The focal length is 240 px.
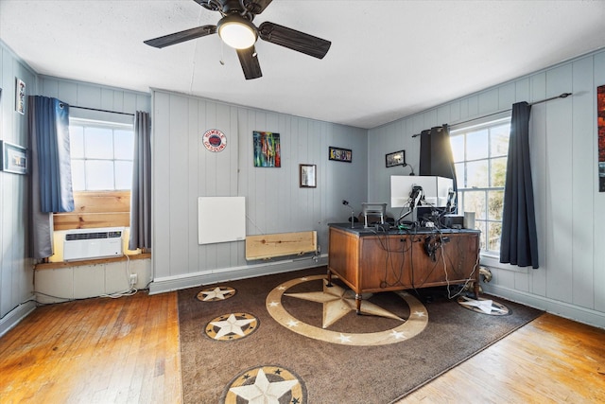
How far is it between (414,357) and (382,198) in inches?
117

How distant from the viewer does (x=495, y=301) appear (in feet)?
8.76

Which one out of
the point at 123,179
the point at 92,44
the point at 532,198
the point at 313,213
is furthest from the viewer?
the point at 313,213

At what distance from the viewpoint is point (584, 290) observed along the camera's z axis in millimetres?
2225

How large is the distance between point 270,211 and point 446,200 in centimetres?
238

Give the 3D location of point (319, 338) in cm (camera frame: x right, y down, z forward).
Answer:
(14, 112, 195)

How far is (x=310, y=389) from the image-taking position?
4.66 feet

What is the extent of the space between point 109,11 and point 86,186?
202 centimetres

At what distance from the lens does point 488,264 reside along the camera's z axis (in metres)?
2.89

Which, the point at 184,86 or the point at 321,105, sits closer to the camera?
the point at 184,86

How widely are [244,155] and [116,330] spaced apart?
243cm

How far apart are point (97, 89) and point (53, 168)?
1.06 metres

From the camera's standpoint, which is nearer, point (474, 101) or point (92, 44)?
point (92, 44)

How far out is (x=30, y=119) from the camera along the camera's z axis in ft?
7.93

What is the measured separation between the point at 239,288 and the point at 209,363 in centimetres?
142

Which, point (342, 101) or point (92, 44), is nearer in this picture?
point (92, 44)

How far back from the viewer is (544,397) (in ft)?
4.51

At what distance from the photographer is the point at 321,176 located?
417cm

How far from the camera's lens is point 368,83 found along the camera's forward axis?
2.80m

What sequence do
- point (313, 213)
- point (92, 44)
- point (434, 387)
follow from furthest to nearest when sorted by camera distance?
1. point (313, 213)
2. point (92, 44)
3. point (434, 387)

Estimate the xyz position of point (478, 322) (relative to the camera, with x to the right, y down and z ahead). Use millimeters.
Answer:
(1649, 1123, 2217)

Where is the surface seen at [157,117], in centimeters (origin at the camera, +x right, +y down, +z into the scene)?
(-182, -105, 296)

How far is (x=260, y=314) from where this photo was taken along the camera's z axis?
2.36m
